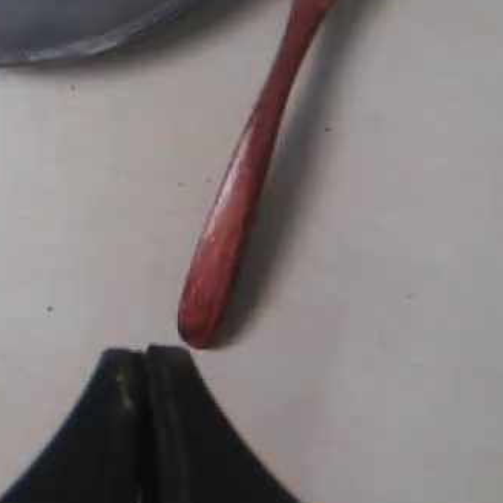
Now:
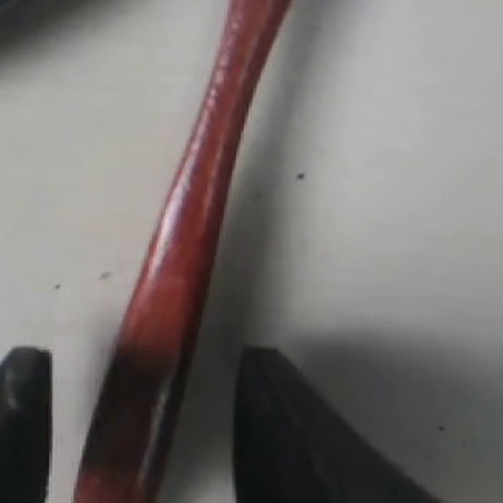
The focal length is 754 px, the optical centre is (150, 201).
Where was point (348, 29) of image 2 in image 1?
[361, 43]
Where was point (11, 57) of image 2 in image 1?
[168, 51]
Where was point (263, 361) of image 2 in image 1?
on the gripper
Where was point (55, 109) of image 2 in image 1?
[189, 81]
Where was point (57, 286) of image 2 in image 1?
[180, 185]
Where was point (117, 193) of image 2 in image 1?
[219, 132]
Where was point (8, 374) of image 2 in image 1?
on the gripper
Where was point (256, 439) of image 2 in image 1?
on the gripper
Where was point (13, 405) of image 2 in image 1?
on the gripper
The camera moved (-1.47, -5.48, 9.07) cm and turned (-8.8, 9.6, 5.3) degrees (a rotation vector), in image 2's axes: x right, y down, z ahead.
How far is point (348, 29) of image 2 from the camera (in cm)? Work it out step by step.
In image 1: (361, 43)
Lens distortion: small
Without the rotation = (361, 43) rotated by (8.8, -9.6, -5.3) degrees = (215, -90)
Parallax in x = 215 - 348 = -133 px
Pixels from centre = 215 - 150 = 65 px
Depth = (focal length * move right - pixels from centre * move ahead) / parallax = (754 * (-1.47) - 65 * 9.07) / (-133) = (-1108.38 - 589.55) / (-133) = -1697.93 / (-133) = 12.8 cm
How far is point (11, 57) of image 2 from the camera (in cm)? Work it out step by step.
In image 1: (168, 51)
Lens distortion: small
Without the rotation = (168, 51) rotated by (8.8, -9.6, -5.3) degrees = (18, -72)
Parallax in y = -72 - 57 = -129 px
Pixels from centre = -72 - 201 = -273 px
Depth = (focal length * move down - pixels from centre * move ahead) / parallax = (754 * (-5.48) - (-273) * 9.07) / (-129) = (-4131.92 - (-2476.11)) / (-129) = -1655.81 / (-129) = 12.8 cm
